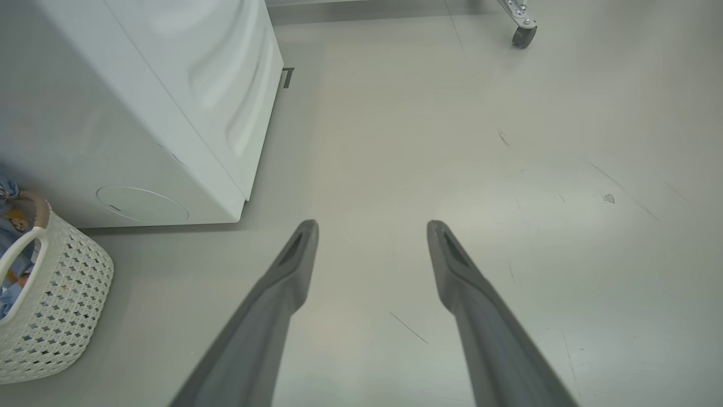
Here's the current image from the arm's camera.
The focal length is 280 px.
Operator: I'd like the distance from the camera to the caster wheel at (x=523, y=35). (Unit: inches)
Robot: Estimated at 26.9in.
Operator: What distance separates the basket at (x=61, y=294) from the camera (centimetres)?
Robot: Looks like 34.0cm.
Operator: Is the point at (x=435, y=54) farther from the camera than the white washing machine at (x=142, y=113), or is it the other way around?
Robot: The point at (x=435, y=54) is further.
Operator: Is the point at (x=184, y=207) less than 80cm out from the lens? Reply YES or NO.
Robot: YES
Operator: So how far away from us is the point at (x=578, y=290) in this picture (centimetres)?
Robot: 37.1cm.
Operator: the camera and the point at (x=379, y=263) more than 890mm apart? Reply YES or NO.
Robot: NO
